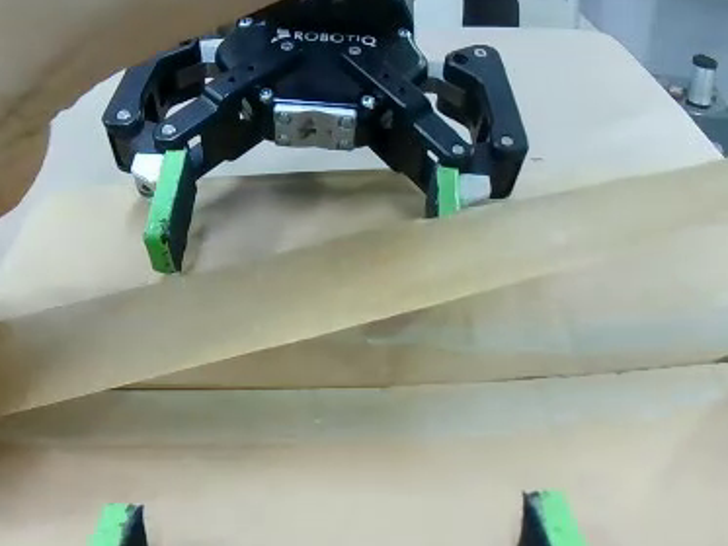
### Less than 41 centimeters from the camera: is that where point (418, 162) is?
yes

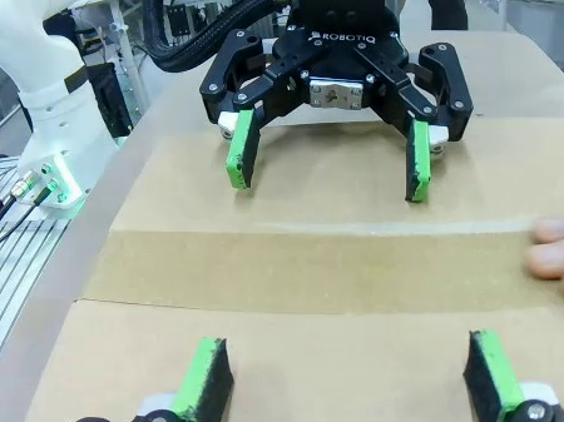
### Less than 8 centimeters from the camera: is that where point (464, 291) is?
no

